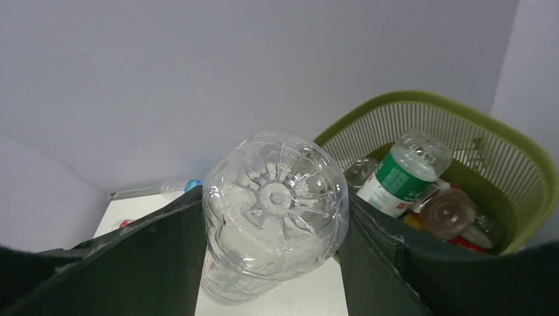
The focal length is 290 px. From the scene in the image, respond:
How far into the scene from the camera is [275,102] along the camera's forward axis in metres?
0.63

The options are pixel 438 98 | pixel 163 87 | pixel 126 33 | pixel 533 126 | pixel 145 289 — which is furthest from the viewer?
pixel 163 87

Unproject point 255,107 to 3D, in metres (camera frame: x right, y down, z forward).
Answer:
(-0.049, -0.111, 0.646)

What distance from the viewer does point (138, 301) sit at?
0.225ft

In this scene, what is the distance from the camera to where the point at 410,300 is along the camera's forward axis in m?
0.06

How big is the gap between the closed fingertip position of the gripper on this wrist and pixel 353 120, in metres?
0.32

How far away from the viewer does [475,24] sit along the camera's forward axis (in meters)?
0.46

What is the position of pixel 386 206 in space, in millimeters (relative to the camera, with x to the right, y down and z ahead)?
(140, 64, 364)

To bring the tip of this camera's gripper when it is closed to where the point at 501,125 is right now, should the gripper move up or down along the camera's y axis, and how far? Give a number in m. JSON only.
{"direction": "up", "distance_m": 0.054}

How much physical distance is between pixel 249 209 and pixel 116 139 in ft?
2.59

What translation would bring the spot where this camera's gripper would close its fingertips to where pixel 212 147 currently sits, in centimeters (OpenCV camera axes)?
(-17.3, -4.3, 62.5)

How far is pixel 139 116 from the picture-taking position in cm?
70.0

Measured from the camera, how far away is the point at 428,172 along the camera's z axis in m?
0.32

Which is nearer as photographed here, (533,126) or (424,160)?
(424,160)

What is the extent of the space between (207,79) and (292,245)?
21.14 inches

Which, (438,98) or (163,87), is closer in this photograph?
(438,98)

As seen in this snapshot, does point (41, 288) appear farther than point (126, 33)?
No

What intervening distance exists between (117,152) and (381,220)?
0.89m

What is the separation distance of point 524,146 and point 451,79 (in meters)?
0.28

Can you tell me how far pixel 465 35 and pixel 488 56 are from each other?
6.7 cm

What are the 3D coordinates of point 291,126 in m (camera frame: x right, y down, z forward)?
(0.035, -0.072, 0.683)

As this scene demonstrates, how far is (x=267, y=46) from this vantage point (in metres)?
0.53

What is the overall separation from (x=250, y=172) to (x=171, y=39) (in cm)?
50.0

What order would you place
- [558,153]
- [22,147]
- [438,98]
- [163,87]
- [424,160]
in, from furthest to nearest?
[22,147], [163,87], [558,153], [438,98], [424,160]

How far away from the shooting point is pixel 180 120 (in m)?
0.70

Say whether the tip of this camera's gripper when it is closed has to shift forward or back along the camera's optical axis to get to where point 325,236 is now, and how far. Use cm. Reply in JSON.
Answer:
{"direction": "back", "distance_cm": 2.0}

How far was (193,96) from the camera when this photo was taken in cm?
63.7
